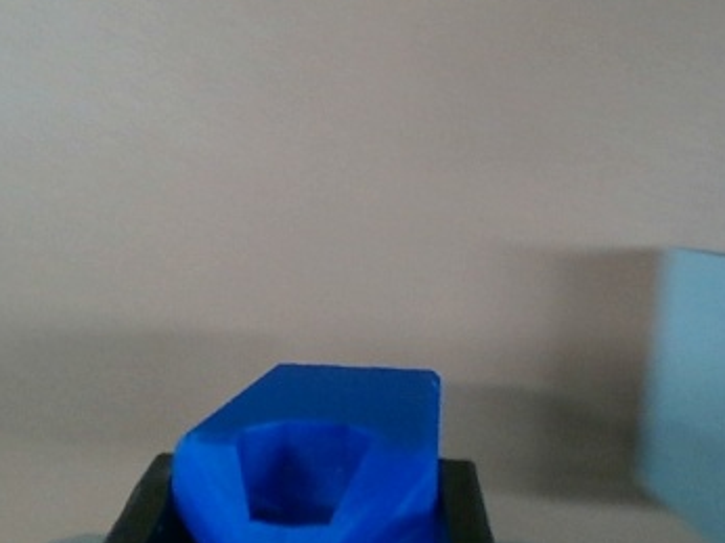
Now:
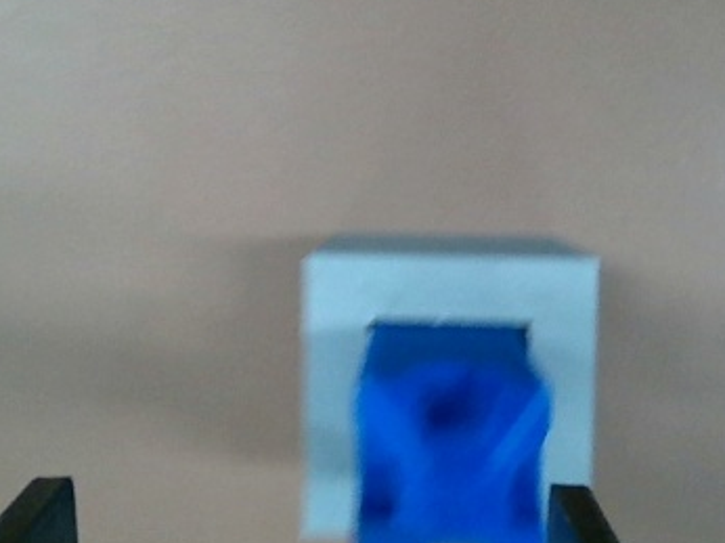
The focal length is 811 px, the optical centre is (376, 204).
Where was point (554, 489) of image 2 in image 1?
on the gripper
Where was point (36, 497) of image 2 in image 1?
on the gripper
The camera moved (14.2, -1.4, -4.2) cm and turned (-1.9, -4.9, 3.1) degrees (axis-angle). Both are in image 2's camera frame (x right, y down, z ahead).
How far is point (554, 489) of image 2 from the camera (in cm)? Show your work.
In image 1: it moves with the camera, so can't triangulate
Estimated depth ≈ 13.7 cm
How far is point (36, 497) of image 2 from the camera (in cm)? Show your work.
In image 1: it moves with the camera, so can't triangulate
Estimated depth ≈ 12.9 cm
